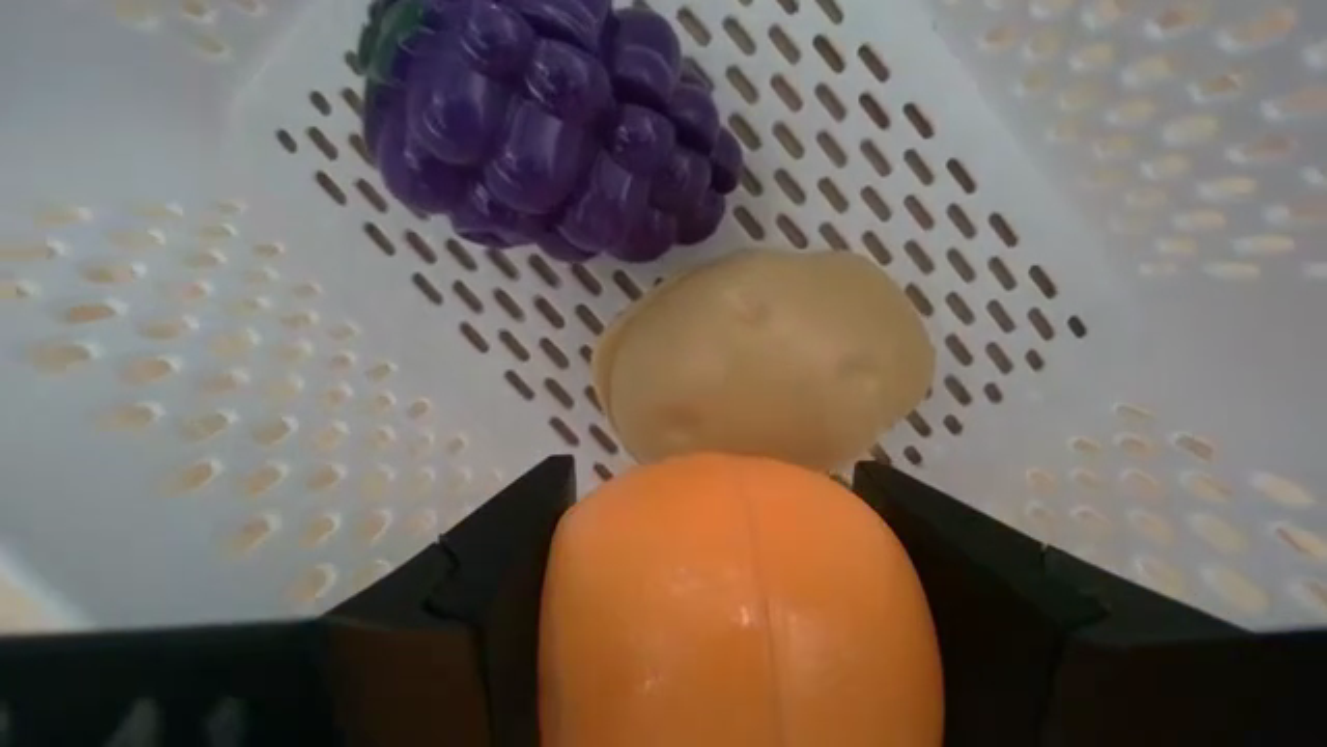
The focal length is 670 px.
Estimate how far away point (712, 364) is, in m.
0.12
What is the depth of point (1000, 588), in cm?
7.0
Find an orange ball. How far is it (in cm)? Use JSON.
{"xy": [739, 633], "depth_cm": 7.1}
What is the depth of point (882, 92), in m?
0.13
